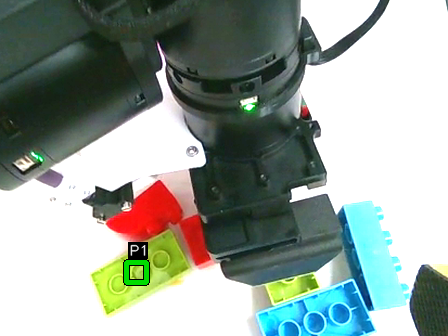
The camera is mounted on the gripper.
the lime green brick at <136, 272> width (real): 31 mm
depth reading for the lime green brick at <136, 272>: 291 mm
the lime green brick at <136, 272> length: 64 mm
